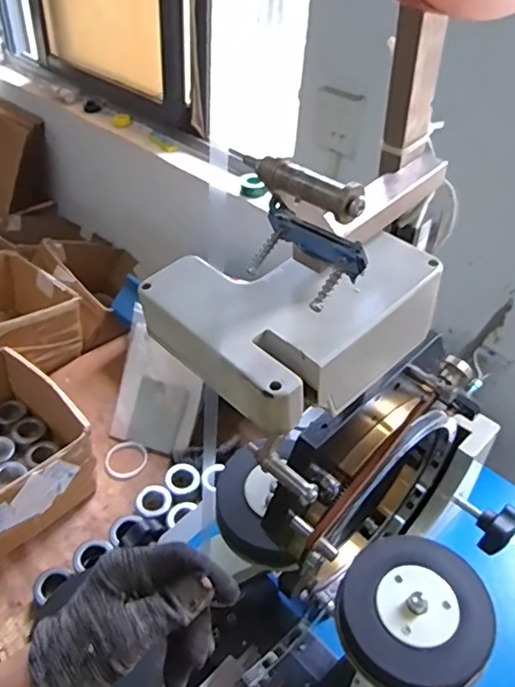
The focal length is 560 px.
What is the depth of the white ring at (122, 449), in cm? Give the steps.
Edges: (103, 461), (148, 461)
True size: about 9.1 cm
Apparent size = 148 - 103 = 45 px
Depth = focal length * true size / apparent size = 560 * 9.1 / 45 = 113.2 cm
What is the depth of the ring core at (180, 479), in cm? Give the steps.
Edges: (164, 479), (200, 479)
True size: about 7.2 cm
Apparent size = 200 - 164 = 36 px
Depth = focal length * true size / apparent size = 560 * 7.2 / 36 = 112.0 cm
